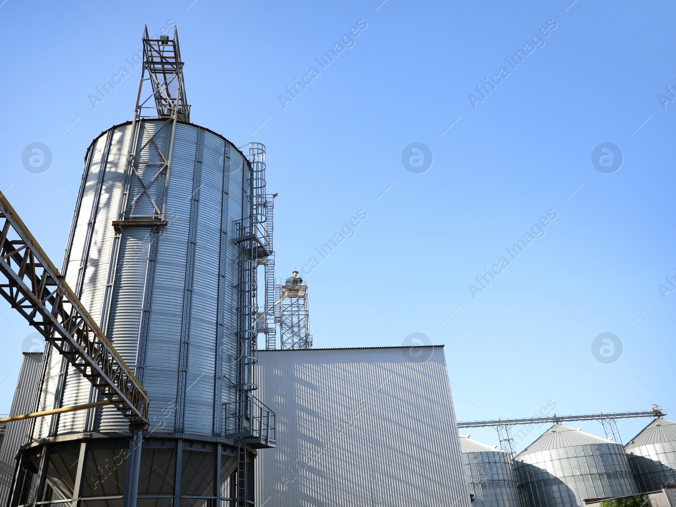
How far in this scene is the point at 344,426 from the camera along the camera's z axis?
26163 millimetres

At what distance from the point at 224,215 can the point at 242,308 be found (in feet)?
13.2

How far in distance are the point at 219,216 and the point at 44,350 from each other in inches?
324

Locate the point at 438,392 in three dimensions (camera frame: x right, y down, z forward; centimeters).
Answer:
(552, 763, 2767)

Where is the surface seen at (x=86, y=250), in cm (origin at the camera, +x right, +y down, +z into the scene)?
(-974, -11, 1908)

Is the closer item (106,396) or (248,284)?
(106,396)

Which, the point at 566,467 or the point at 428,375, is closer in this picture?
the point at 428,375

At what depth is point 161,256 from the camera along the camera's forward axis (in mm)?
18644

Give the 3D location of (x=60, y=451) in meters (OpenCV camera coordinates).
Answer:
(-8.88, 6.33, 15.70)

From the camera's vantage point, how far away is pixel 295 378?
88.7 ft

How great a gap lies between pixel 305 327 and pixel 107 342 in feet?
92.3

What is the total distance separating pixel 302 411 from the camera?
2622 cm

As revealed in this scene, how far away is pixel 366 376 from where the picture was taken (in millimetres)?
27718

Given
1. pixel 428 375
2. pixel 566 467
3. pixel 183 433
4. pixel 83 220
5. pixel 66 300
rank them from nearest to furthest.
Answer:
pixel 66 300 < pixel 183 433 < pixel 83 220 < pixel 428 375 < pixel 566 467

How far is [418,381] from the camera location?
91.4 feet

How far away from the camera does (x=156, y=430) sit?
632 inches

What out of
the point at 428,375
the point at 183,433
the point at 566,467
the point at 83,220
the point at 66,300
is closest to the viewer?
the point at 66,300

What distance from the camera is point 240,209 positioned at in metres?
22.3

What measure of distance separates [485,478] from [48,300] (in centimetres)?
4211

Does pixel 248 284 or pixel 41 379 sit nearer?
pixel 41 379

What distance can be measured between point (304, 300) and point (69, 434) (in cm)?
2709

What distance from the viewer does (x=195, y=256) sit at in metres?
19.3

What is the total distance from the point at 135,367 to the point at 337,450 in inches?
505
